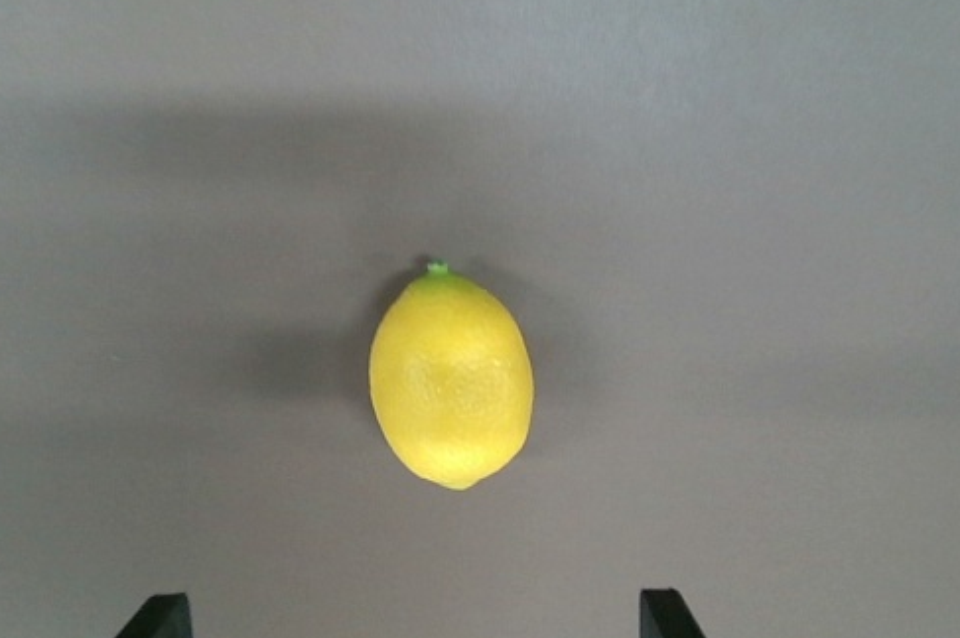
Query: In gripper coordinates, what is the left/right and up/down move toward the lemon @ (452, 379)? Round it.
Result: 1 centimeter to the right, 3 centimeters up
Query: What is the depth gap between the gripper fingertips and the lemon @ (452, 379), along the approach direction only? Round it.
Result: 12 centimeters
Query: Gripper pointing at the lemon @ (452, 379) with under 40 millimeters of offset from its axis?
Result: yep
